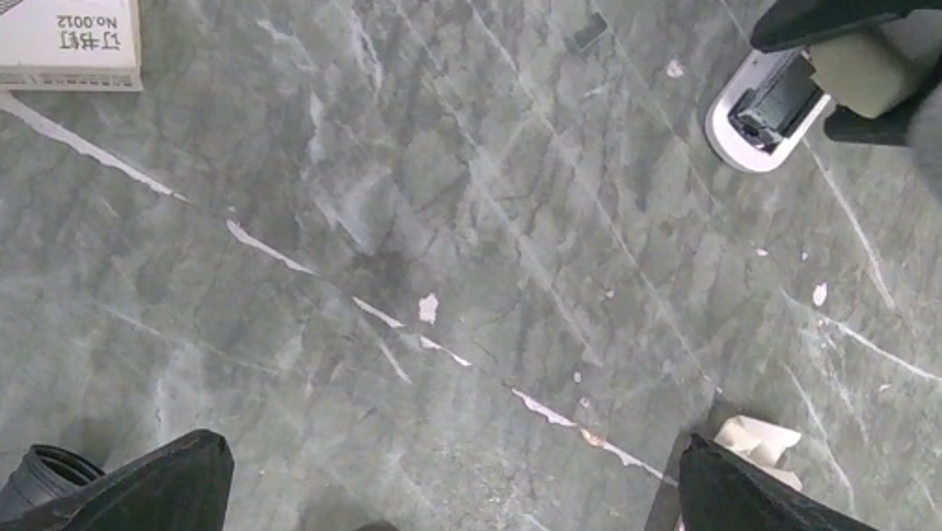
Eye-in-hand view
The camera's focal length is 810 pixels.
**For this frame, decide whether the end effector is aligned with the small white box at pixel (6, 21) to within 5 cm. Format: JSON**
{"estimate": false}

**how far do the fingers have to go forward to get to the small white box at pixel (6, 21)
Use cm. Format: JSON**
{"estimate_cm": 9.6}

